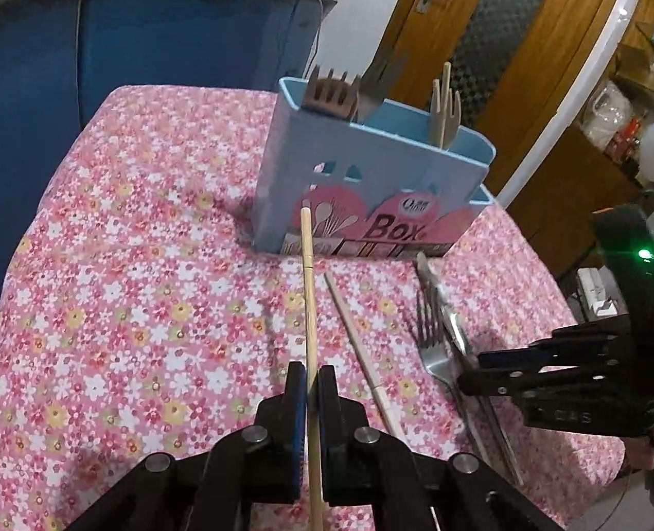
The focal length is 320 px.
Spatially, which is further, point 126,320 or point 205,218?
point 205,218

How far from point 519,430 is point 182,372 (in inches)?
9.49

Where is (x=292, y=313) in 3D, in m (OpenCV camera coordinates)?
(-0.021, 0.030, 0.195)

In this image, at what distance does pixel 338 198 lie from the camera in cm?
19.9

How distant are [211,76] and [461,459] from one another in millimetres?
883

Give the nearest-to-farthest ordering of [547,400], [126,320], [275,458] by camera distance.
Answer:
[275,458], [547,400], [126,320]

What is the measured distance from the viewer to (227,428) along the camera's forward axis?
5.42 inches

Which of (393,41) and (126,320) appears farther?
(393,41)

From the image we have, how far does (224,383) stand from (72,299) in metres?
0.111

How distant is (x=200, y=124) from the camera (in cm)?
31.6

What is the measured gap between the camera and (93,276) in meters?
0.162

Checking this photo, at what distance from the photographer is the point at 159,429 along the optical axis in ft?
0.408

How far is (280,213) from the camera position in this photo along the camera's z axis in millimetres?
204

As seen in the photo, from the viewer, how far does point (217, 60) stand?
2.158 ft

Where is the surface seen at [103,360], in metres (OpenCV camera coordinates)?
(-0.121, 0.049, 0.134)

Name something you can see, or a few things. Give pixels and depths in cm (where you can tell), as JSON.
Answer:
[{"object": "stick", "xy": [444, 104], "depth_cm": 20.8}, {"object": "blue cabinet", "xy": [7, 130]}, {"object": "blue utensil box", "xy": [368, 187], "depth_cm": 19.6}, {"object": "wooden door", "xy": [497, 28]}]

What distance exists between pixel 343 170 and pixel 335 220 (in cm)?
4.2

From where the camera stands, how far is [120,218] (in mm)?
198
